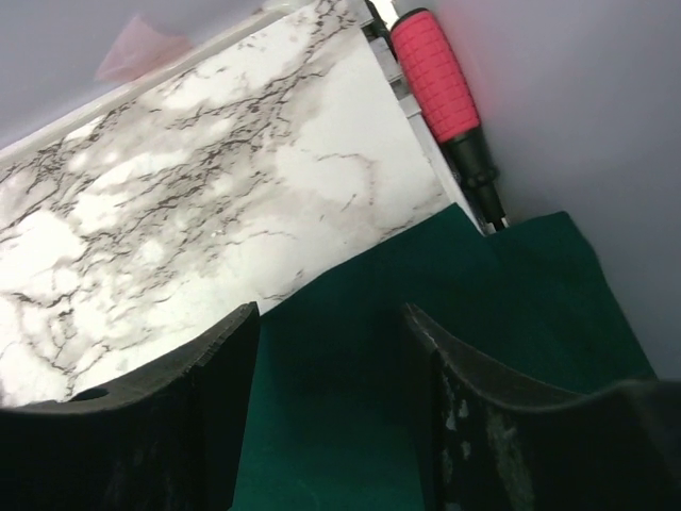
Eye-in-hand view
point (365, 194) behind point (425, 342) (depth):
61 mm.
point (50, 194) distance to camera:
180 mm.
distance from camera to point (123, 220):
176 mm.
